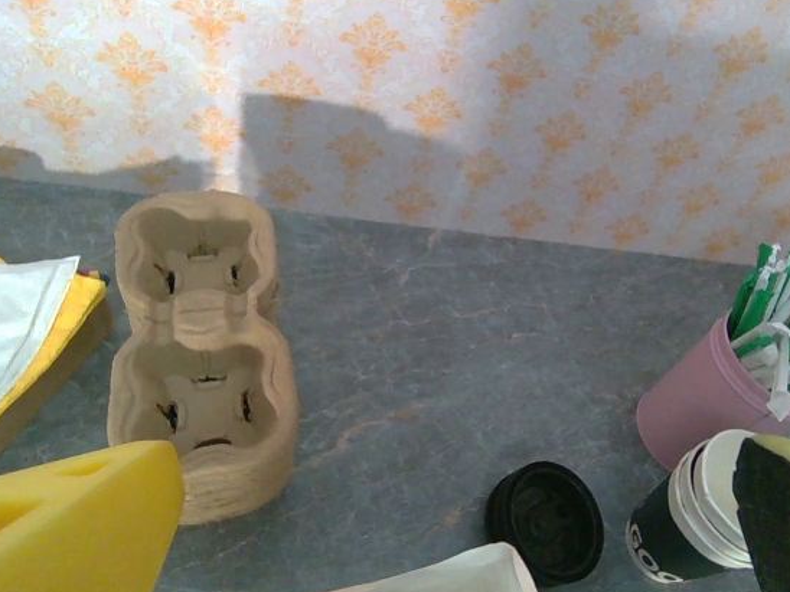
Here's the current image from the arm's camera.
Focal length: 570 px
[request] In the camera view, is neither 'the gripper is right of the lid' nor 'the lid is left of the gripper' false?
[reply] no
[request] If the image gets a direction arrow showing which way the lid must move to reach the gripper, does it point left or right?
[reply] left
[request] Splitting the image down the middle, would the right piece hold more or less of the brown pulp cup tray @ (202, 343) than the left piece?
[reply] less
